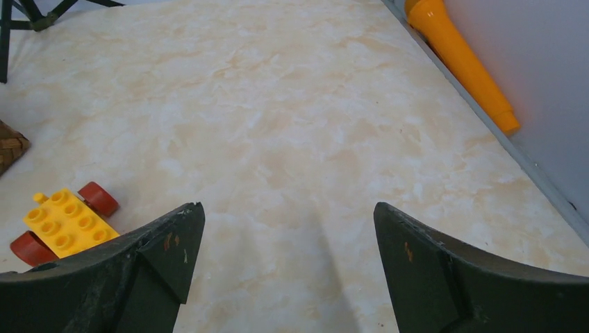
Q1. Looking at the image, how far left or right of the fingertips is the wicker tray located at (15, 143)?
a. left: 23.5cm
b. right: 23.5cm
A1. a

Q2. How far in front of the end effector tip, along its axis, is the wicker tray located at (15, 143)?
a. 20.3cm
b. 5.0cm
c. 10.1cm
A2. c

